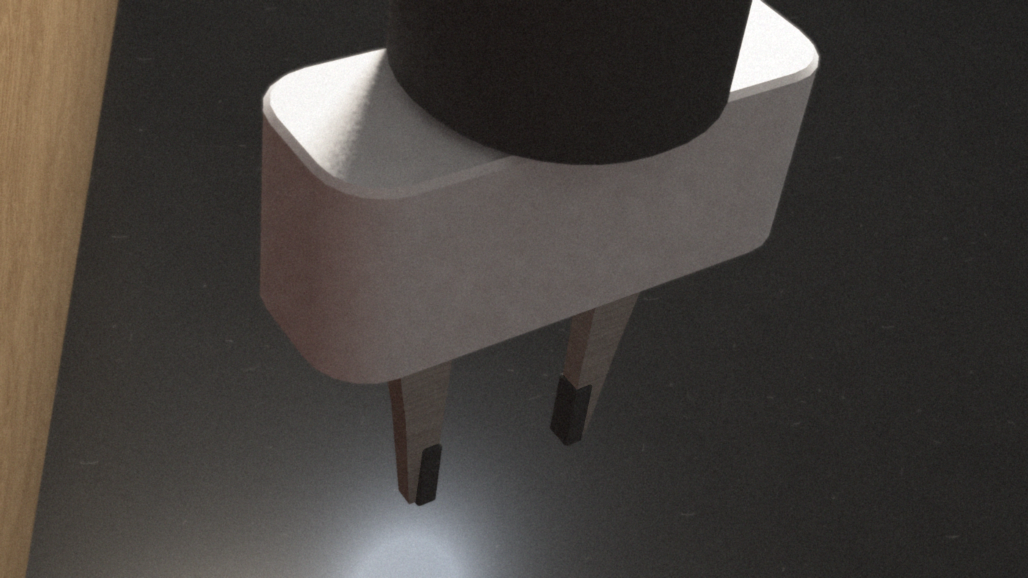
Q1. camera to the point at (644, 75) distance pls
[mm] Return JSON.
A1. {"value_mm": 299}

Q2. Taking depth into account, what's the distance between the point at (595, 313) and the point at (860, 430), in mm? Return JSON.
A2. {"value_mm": 1249}

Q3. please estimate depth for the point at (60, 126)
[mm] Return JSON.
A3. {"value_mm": 1052}

